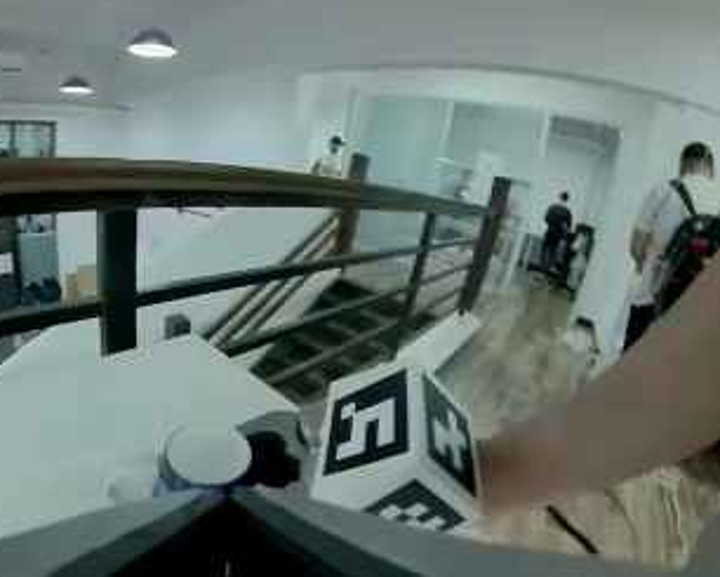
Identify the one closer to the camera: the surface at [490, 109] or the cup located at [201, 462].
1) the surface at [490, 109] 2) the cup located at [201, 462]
2

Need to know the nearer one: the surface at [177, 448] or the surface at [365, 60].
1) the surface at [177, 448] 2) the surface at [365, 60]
1

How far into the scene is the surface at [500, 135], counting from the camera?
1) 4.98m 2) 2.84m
1

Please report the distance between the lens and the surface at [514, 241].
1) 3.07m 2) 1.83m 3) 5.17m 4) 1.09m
3

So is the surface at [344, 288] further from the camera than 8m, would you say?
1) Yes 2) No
2

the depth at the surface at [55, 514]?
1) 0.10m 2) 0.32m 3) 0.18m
3

